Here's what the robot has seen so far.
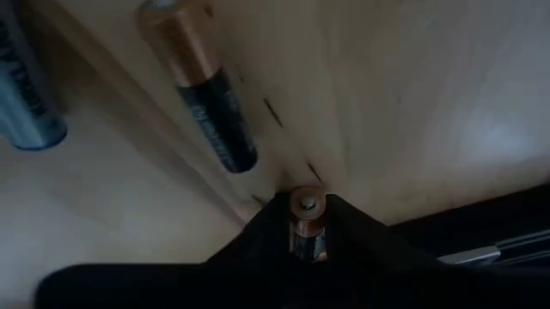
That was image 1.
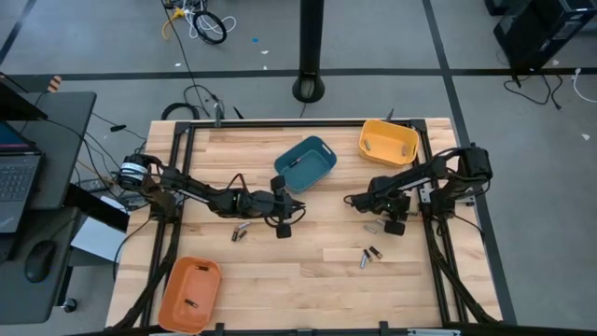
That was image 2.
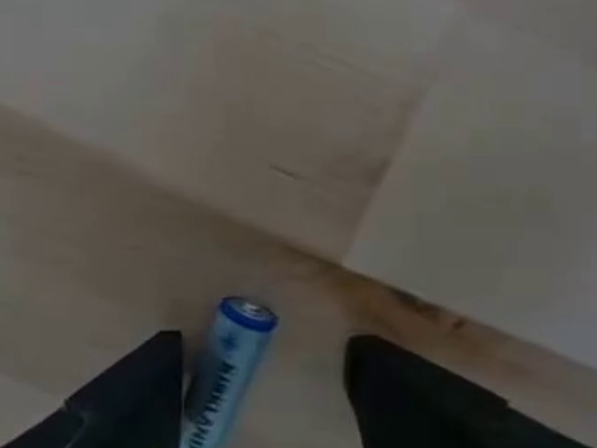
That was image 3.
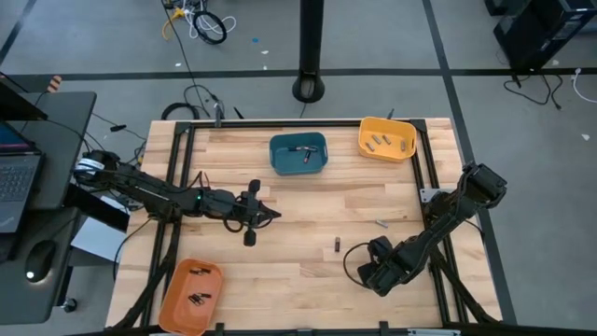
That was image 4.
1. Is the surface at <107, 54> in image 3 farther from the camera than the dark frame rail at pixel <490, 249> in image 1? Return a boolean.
False
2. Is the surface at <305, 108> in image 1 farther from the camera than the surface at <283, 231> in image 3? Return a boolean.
False
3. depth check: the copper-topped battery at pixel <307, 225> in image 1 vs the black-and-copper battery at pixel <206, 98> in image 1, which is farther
copper-topped battery
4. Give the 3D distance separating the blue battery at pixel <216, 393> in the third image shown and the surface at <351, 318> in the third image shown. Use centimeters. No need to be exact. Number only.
3
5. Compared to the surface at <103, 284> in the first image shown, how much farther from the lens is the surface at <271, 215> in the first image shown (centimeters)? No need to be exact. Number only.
5
